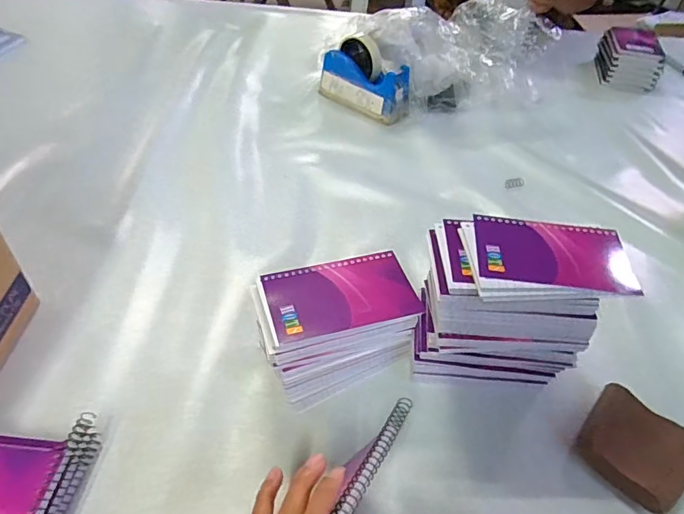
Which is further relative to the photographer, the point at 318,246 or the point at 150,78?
the point at 150,78

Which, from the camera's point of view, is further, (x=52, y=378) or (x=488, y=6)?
(x=488, y=6)

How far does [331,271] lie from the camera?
44.1 cm

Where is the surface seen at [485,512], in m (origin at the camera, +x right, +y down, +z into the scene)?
(0.117, 0.208, 0.389)

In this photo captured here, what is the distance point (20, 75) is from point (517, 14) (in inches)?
35.22

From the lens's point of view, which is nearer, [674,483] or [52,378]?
[674,483]

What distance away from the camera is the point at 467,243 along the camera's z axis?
41.5cm

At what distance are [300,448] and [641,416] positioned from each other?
310mm

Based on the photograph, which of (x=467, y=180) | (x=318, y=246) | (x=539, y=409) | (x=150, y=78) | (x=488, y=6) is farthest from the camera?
(x=150, y=78)

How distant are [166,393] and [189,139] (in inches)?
17.81

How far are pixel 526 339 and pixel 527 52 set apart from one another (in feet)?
1.837

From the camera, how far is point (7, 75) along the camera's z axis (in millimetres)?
875

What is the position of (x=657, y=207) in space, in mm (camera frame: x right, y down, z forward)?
(453, -71, 685)

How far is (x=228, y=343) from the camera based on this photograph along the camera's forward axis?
1.598 feet

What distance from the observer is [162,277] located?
0.545m

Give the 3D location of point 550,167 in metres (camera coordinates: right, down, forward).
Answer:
(0.329, -0.141, 0.752)

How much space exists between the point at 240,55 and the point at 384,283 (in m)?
0.809

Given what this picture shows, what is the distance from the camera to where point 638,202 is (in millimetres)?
695

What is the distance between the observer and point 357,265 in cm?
44.7

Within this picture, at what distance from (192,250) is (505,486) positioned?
1.359 feet

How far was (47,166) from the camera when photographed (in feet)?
2.271

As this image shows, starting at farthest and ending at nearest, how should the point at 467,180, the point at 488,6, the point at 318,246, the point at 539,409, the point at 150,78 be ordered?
the point at 150,78 > the point at 488,6 > the point at 467,180 > the point at 318,246 > the point at 539,409

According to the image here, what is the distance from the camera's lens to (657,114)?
0.939 meters
